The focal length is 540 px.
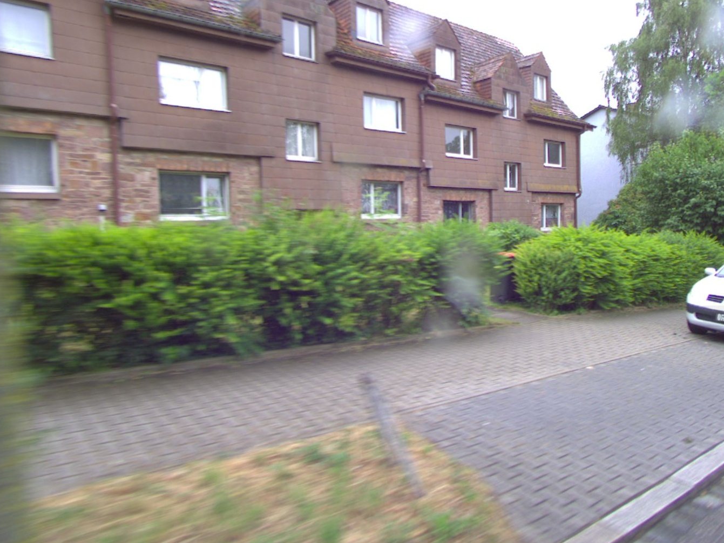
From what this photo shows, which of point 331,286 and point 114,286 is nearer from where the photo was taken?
point 114,286

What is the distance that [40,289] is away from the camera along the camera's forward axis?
5480 millimetres

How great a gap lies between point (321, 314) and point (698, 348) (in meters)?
5.38

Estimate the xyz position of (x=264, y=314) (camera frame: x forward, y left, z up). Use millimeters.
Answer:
(6371, 1126, -483)

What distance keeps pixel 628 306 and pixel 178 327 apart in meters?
9.36

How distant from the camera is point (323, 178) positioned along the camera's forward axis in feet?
50.8

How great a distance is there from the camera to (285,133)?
14889mm

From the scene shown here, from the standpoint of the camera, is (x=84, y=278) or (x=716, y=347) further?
(x=716, y=347)

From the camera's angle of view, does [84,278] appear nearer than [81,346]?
Yes

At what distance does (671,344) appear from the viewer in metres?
7.56

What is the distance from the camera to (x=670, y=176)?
56.9ft

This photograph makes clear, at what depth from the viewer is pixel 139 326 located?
5.52 m

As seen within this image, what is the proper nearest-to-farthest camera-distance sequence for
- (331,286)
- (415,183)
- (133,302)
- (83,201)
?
(133,302) → (331,286) → (83,201) → (415,183)

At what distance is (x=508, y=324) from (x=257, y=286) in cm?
452

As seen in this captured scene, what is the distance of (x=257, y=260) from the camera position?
19.6 feet

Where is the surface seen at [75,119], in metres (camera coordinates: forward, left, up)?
(11.85, 6.15, 3.16)

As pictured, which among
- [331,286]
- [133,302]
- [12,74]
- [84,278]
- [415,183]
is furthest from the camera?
[415,183]

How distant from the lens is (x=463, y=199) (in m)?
19.9

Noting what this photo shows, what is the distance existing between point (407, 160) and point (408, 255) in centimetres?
1041

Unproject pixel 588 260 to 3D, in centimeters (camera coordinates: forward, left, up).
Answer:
(974, -421, 18)

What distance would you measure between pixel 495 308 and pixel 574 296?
1.84 metres

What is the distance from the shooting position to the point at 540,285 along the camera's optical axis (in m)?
10.1

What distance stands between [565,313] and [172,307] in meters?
7.01
